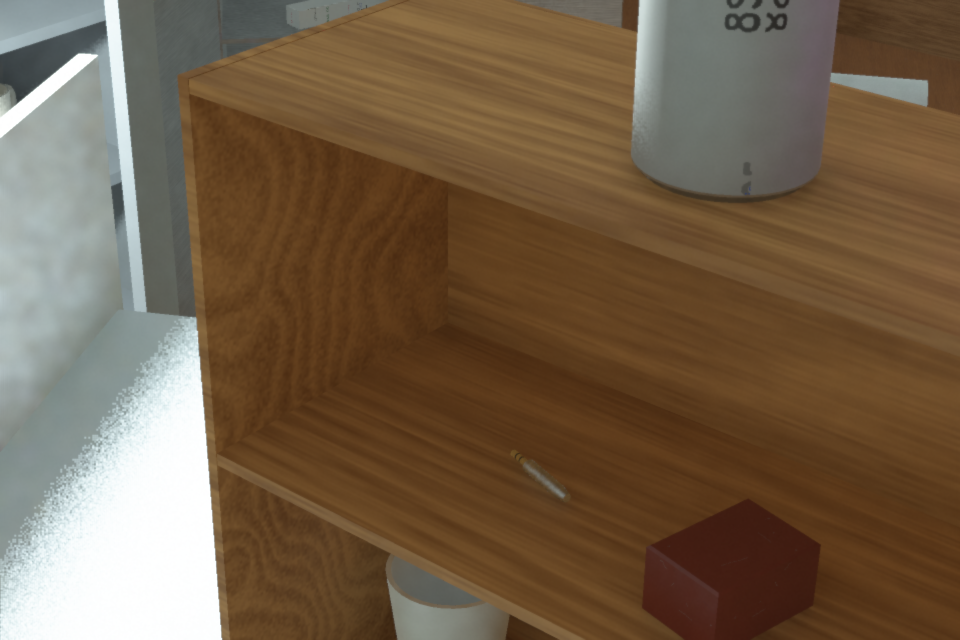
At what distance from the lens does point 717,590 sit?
700 millimetres

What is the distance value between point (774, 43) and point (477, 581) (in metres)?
0.283

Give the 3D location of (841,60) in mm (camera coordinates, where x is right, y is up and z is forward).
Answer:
(1030, 739, 4861)

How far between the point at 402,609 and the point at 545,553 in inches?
6.94

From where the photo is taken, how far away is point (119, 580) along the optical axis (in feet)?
4.640

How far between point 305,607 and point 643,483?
22.8cm

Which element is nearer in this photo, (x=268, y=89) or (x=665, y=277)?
(x=268, y=89)

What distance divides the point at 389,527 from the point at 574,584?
0.094 meters

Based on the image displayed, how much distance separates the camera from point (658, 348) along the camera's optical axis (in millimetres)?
880

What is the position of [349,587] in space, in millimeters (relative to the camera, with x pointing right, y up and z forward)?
(-75, -153, 978)

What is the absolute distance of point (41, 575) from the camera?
141.9 centimetres

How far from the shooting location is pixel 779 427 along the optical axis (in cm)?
84.8

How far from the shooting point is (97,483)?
1540 millimetres

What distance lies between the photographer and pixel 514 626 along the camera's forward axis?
1036 millimetres

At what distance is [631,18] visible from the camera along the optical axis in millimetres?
5172

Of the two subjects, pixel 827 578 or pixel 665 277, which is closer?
pixel 827 578
